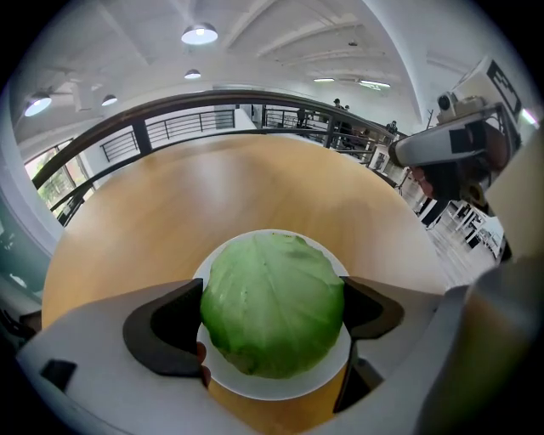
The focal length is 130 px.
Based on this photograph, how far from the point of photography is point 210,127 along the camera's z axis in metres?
4.778

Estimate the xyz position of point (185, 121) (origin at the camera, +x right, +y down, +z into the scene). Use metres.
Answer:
(-3.520, -3.913, 4.041)

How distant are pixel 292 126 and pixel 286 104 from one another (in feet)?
17.082

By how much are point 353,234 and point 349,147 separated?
14.003 ft

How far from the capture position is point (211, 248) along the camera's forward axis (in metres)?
0.133

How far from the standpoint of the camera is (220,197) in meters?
0.199

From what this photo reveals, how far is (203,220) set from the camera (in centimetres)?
16.2

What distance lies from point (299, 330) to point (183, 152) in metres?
0.547

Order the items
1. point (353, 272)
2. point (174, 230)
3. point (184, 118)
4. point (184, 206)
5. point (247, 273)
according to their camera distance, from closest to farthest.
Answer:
point (247, 273)
point (353, 272)
point (174, 230)
point (184, 206)
point (184, 118)

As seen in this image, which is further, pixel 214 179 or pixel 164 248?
pixel 214 179

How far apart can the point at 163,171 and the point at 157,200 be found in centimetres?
14.8

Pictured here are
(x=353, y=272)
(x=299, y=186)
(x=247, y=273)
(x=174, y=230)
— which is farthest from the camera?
(x=299, y=186)

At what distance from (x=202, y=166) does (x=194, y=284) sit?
0.921 feet

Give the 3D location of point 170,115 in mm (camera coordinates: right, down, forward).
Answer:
(-3991, -3994, 3535)

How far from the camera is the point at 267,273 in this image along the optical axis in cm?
8.3

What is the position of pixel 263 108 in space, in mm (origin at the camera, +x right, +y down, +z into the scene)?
(-281, -4836, 4762)

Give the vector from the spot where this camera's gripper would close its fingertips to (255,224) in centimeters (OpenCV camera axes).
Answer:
(-2.7, -4.2, 5.2)

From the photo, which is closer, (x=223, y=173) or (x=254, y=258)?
(x=254, y=258)

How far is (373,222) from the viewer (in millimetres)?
179

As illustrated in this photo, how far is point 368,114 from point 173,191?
7.279m

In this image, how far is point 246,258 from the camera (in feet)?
0.306

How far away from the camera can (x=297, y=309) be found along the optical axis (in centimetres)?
7.0

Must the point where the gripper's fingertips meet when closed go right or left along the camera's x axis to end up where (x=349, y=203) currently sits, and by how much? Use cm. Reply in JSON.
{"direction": "right", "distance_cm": 13.6}

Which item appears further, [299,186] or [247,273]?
[299,186]

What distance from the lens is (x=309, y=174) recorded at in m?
0.278

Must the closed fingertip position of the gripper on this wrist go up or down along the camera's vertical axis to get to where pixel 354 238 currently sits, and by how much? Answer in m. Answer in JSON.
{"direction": "up", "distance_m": 0.022}

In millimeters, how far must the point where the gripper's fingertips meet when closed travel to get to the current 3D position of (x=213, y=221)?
108
